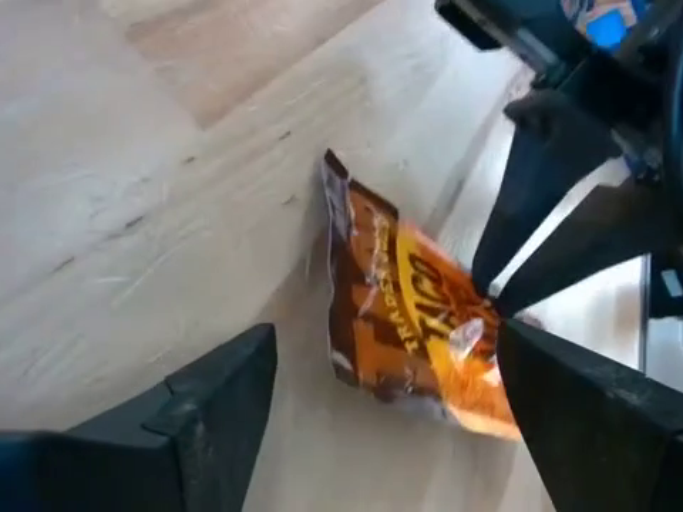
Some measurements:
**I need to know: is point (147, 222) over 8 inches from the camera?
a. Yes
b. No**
b

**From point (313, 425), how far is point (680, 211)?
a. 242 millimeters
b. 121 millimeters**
b

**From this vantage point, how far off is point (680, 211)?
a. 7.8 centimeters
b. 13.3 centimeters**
b

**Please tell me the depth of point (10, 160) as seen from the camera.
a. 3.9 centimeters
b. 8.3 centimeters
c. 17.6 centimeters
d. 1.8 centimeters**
b

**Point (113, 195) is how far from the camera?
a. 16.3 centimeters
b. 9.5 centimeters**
b

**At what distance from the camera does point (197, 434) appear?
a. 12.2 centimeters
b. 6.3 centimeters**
b

